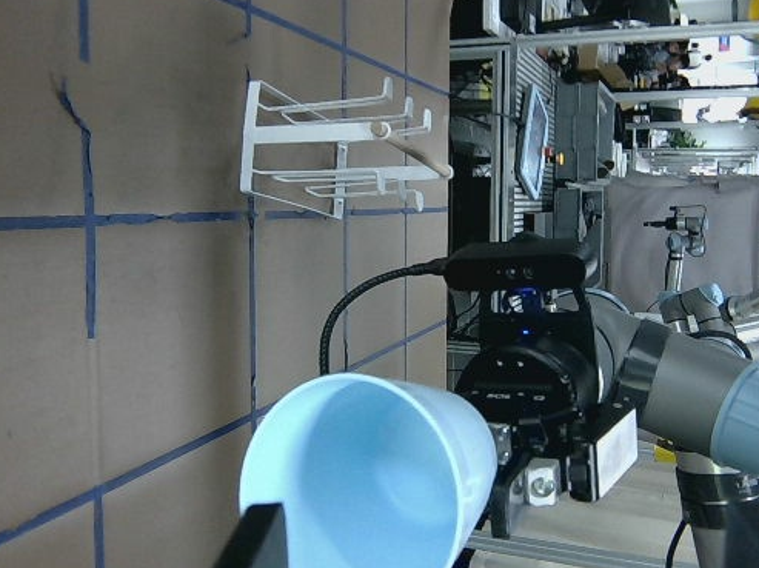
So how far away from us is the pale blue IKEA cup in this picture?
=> 27.2 cm.
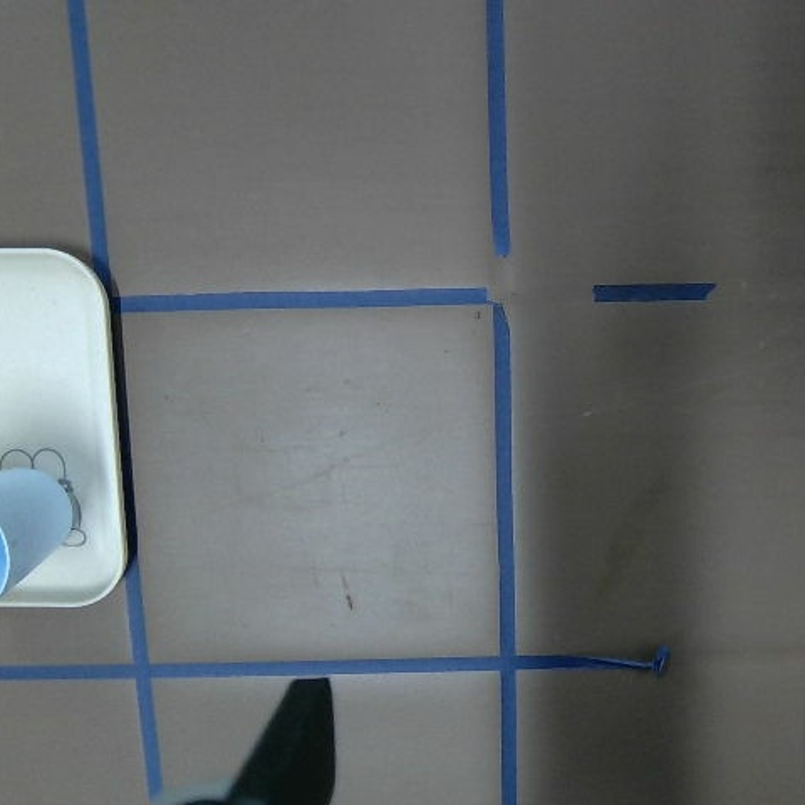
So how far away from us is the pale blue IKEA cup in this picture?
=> 43.2 cm.
